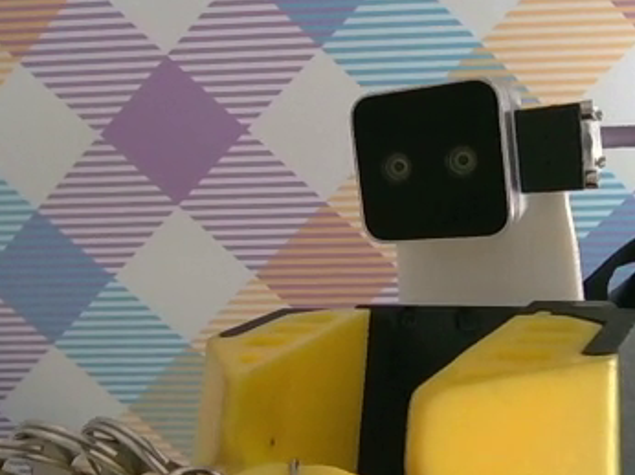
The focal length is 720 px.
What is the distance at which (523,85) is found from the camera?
1.879 feet

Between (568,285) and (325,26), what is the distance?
16.33 inches

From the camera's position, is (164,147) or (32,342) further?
(32,342)

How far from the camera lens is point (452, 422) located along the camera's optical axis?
104 millimetres

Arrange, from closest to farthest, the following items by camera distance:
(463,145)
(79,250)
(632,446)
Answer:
(632,446) < (463,145) < (79,250)

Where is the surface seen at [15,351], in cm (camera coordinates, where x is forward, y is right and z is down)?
(64.2, -27.4, 10.3)

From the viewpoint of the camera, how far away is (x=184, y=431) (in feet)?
2.15

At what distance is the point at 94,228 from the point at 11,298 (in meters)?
0.10

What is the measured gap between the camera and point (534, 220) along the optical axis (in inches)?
7.72

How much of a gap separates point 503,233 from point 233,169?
421 millimetres

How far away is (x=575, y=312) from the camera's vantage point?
153 mm

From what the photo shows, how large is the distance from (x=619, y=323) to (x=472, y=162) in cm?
6.9

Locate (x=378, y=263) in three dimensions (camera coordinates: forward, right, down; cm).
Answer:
(61.4, 5.2, 2.2)

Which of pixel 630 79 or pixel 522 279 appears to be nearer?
pixel 522 279

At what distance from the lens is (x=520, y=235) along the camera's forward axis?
198 mm

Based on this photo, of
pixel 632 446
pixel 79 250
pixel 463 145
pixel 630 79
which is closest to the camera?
pixel 632 446

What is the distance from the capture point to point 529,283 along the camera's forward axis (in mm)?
201

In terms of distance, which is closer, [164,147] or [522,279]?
[522,279]

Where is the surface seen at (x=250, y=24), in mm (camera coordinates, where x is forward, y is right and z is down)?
(570, -53, -169)

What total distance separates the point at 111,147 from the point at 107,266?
0.10 m

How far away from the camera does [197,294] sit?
2.053 feet

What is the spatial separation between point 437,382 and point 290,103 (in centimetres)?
49.6

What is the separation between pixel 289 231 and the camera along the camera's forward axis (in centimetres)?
61.0
